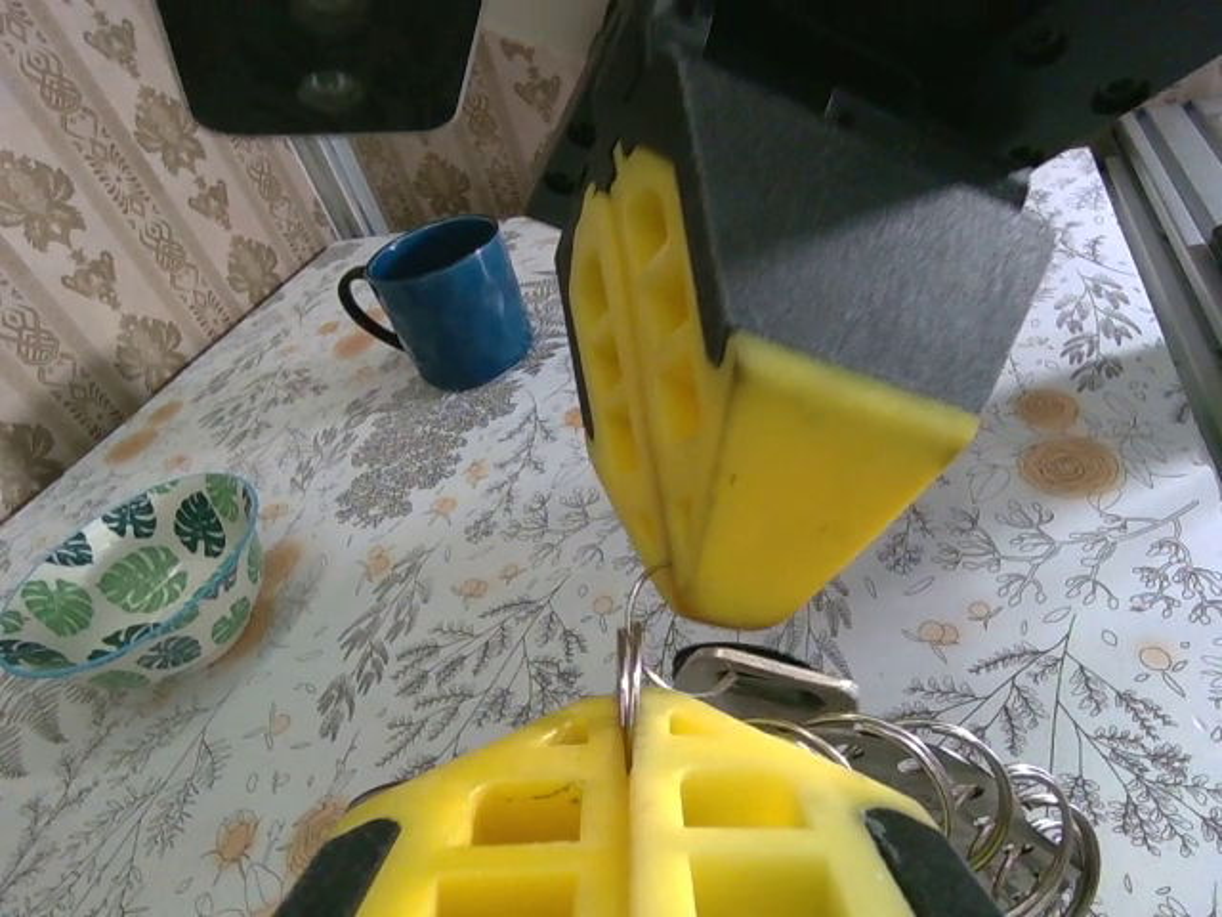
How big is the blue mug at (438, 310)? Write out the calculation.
Real size ~ 11.5 cm
Opposite edges: (406, 233), (472, 388)
Apparent size = sqrt((472 - 406)**2 + (388 - 233)**2) = 168 px
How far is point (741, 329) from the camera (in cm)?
7.9
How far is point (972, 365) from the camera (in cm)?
8.9
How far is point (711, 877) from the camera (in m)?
0.058
